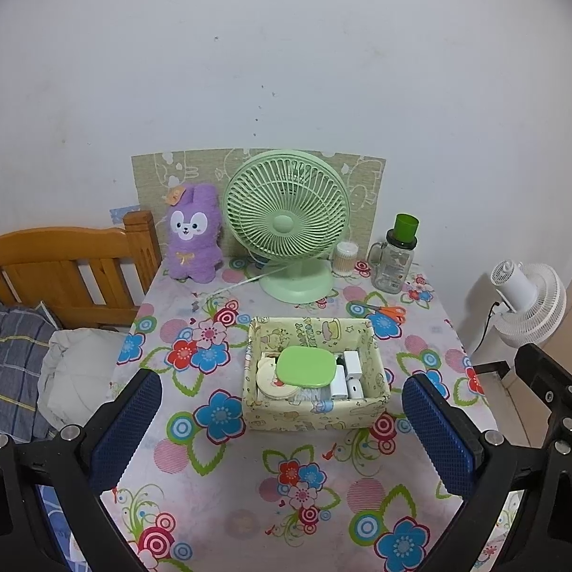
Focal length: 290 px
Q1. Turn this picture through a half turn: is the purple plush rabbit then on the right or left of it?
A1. Right.

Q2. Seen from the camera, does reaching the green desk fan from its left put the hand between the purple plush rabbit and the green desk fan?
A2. Yes.

